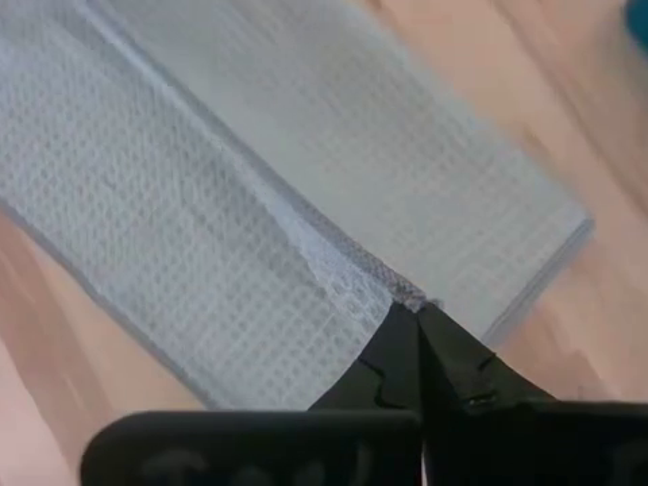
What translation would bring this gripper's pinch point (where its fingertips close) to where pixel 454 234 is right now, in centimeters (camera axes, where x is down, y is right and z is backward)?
(-2.4, 4.9, -12.1)

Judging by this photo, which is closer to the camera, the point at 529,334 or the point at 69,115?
the point at 529,334

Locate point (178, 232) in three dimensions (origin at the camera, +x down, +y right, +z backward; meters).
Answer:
(-0.005, -0.078, -0.248)

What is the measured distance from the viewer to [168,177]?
25.1cm

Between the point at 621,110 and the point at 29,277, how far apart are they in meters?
0.339

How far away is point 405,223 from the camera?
0.232 metres

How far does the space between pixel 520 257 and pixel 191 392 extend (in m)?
0.189

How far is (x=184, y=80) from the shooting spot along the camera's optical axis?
255mm

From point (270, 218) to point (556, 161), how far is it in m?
0.157

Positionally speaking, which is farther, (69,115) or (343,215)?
(69,115)

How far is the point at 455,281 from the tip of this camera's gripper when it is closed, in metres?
0.128

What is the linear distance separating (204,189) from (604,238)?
216 mm

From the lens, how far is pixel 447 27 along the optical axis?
0.238m

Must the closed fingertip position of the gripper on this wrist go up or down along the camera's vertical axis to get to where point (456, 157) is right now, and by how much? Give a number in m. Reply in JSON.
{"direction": "up", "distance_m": 0.065}

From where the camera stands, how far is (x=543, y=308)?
220 mm

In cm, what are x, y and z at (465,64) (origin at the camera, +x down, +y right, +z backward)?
(-9.8, 7.8, -23.5)

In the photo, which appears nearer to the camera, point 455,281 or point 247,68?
point 455,281

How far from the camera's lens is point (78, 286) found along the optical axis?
25.4 centimetres

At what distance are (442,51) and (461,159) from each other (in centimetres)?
6.2

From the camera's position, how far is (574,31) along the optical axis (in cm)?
22.9

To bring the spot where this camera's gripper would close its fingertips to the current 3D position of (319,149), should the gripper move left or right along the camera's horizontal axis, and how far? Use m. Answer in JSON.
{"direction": "left", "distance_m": 0.023}

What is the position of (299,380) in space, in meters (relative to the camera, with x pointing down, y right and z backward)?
(0.072, -0.013, -0.233)

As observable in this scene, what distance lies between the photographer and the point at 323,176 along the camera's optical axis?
24.0 cm

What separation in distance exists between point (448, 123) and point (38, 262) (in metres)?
0.240

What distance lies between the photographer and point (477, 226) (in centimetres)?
22.7
